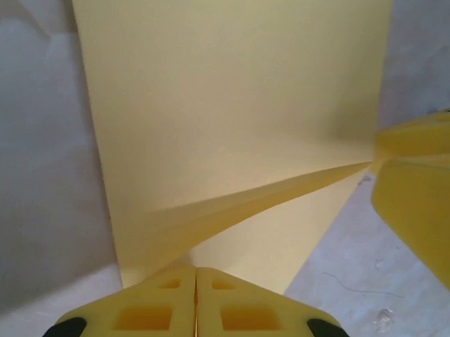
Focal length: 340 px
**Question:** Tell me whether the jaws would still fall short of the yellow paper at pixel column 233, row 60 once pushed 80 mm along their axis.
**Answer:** No

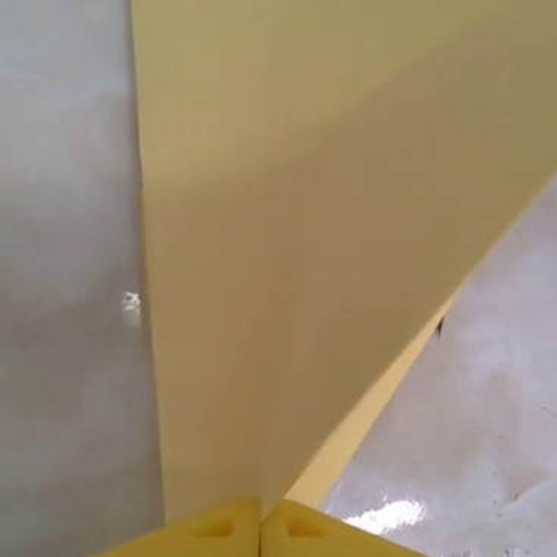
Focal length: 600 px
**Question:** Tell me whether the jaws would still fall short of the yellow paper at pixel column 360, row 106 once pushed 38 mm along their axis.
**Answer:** Yes

